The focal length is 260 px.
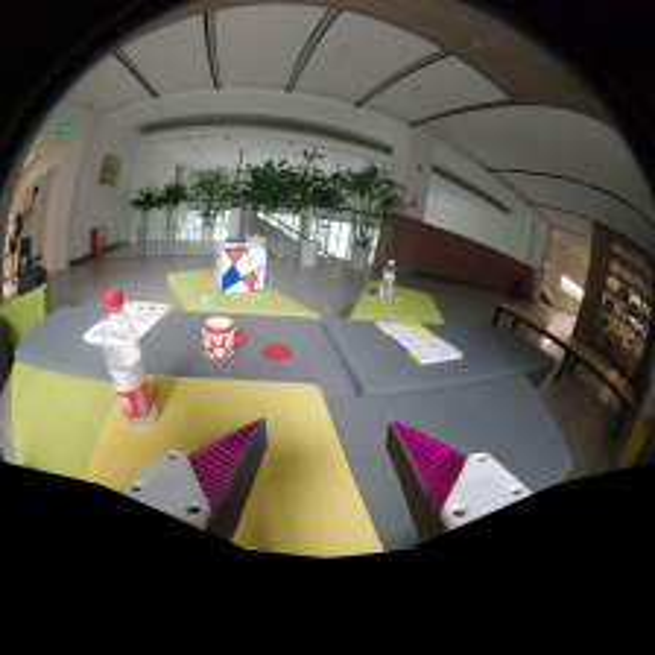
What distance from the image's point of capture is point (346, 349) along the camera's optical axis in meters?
0.819

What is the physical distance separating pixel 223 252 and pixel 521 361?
1.476 metres

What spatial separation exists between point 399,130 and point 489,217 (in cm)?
521.0

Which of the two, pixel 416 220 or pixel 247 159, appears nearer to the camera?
pixel 416 220

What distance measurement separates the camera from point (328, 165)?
18.480ft

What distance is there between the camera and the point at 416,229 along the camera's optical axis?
175.35 inches

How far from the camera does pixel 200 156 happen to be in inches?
191.14

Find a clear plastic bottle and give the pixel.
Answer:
(124, 355)

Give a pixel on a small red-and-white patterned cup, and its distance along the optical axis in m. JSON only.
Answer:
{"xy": [217, 343], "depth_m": 0.608}

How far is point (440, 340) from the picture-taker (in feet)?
3.218

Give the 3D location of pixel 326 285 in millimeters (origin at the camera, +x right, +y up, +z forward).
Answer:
(-24, 524, 3202)

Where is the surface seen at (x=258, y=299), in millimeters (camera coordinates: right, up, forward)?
(-304, 118, 1096)

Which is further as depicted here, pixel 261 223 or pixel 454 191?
pixel 454 191

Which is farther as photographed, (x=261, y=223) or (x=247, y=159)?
(x=247, y=159)

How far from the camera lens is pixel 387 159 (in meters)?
5.326

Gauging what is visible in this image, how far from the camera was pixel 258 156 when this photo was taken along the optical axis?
208.77 inches

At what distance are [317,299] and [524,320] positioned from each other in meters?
2.174

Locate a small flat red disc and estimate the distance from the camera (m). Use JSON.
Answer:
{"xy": [279, 352], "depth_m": 0.725}

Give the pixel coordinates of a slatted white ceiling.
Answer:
[308,45]

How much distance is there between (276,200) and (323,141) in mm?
2834

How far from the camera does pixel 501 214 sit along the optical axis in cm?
664.5
